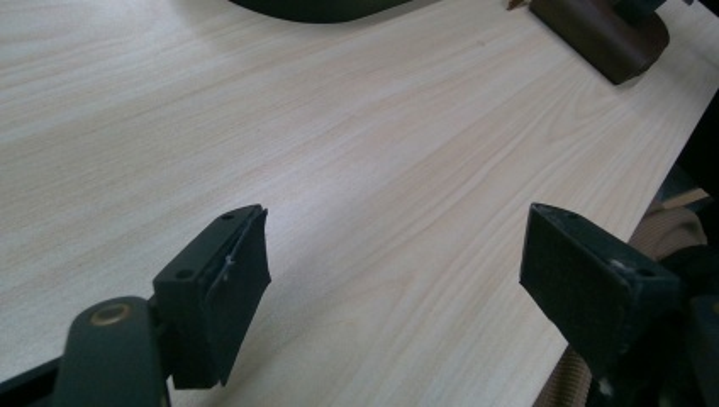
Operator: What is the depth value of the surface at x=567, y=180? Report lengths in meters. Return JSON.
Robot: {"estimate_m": 0.22}
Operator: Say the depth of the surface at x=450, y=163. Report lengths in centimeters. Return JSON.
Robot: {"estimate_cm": 19}
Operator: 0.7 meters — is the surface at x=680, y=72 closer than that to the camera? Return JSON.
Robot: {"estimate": true}
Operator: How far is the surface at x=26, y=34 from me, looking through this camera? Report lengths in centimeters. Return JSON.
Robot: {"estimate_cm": 15}
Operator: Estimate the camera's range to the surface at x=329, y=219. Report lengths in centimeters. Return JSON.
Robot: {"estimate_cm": 16}
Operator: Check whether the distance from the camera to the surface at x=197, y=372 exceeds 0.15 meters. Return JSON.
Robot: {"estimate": false}
